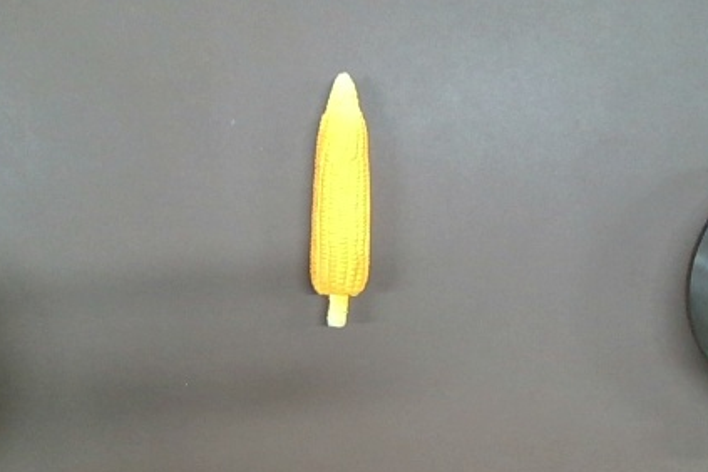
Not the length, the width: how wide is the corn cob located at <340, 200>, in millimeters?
48 mm
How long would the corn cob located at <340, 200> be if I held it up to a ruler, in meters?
0.208 m
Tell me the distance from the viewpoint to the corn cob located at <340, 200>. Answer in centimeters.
52.0 cm
